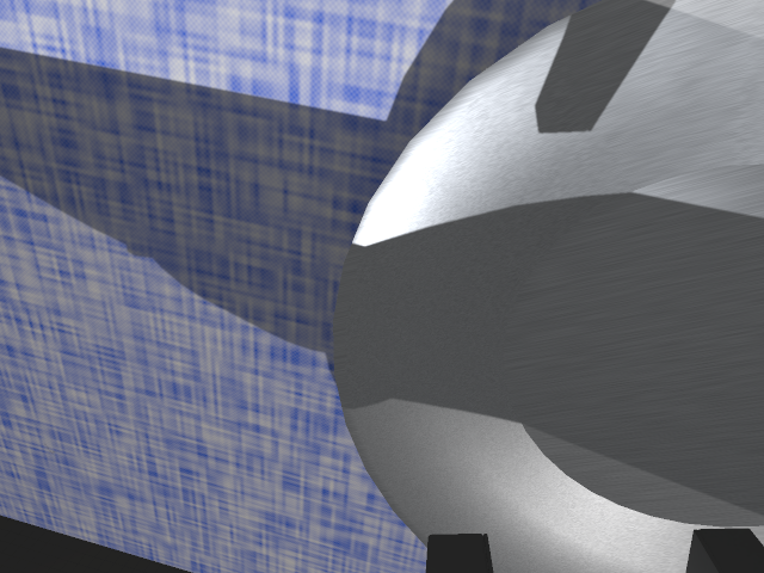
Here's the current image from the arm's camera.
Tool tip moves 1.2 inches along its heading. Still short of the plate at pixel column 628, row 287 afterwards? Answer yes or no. Yes
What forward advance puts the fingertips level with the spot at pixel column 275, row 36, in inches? 2.8
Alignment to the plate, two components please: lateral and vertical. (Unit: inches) right: 0.9, up: 1.1
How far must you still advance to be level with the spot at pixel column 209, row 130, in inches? 3.2
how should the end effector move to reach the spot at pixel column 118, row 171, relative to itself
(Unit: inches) left: 4.4, up: 2.0, forward: 3.5
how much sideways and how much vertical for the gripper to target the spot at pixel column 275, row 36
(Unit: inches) left: 2.4, up: 3.4
